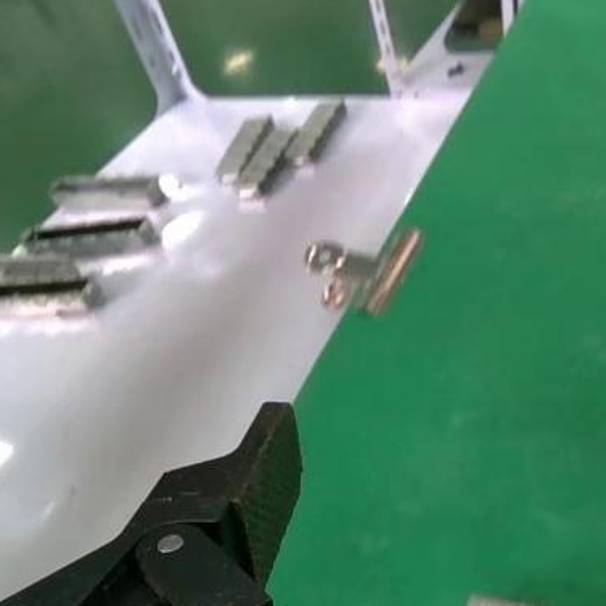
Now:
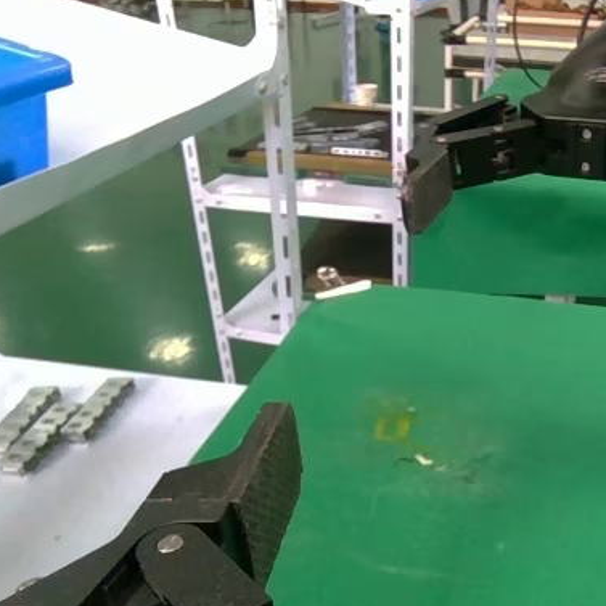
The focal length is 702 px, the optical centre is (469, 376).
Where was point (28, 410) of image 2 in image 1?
[248, 139]
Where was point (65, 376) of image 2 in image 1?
[276, 105]
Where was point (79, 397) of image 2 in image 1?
[295, 122]
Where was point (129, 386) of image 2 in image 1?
[340, 110]
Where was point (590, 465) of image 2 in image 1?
out of view
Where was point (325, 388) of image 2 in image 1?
[582, 51]
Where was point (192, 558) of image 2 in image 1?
on the gripper
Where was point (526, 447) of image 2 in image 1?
out of view
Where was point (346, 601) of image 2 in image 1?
out of view
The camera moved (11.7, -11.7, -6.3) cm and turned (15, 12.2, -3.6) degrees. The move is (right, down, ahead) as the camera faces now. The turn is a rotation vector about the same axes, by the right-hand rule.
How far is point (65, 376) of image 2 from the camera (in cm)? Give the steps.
Same point in image 1: (276, 105)
Lens distortion: small
Corrected for the turn = (276, 105) rotated by (-15, -12.2, 3.6) degrees = (134, 272)
Disparity in y = 272 - 376 = -104 px
Pixels from centre = 272 - 376 = -104 px
Depth = (focal length * move down - pixels from centre * move ahead) / disparity = (702 * (-11.7) - (-104) * (-6.3)) / (-104) = (-8213.4 - 655.2) / (-104) = -8868.6 / (-104) = 85.3 cm
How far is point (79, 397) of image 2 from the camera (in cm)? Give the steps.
Same point in image 1: (295, 122)
Lens distortion: small
Corrected for the turn = (295, 122) rotated by (-15, -12.2, 3.6) degrees = (152, 290)
Disparity in y = 290 - 397 = -107 px
Pixels from centre = 290 - 376 = -86 px
Depth = (focal length * move down - pixels from centre * move ahead) / disparity = (702 * (-11.7) - (-86) * (-6.3)) / (-107) = (-8213.4 - 541.8) / (-107) = -8755.2 / (-107) = 81.8 cm
